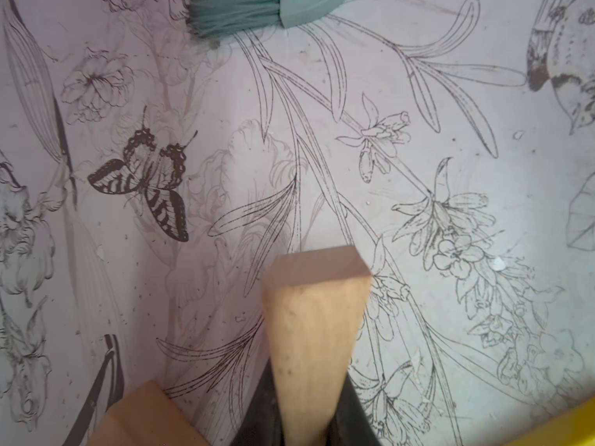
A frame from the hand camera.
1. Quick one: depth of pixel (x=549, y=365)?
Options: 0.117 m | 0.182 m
0.117 m
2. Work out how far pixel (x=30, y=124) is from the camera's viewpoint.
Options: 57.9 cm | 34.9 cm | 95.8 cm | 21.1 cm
21.1 cm
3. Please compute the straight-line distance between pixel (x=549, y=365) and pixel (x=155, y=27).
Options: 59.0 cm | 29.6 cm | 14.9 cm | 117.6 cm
29.6 cm
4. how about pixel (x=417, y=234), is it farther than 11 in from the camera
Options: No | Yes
No
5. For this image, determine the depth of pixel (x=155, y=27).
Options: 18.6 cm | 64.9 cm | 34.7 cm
18.6 cm
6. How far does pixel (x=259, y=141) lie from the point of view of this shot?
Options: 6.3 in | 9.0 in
6.3 in
